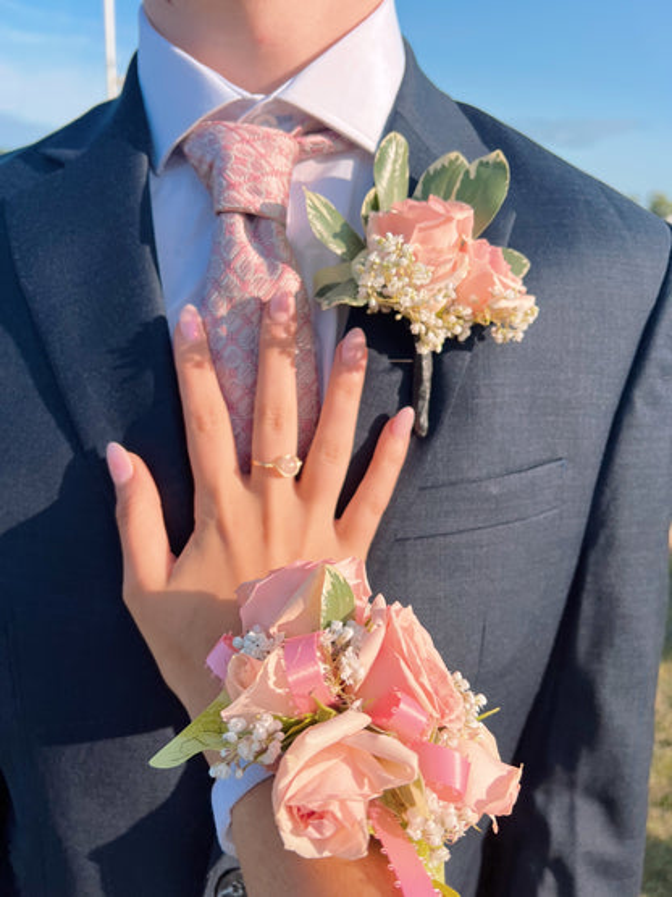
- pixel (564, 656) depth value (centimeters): 60.0
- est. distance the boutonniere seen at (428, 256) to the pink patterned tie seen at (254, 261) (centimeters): 7.7
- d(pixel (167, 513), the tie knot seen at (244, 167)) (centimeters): 15.5
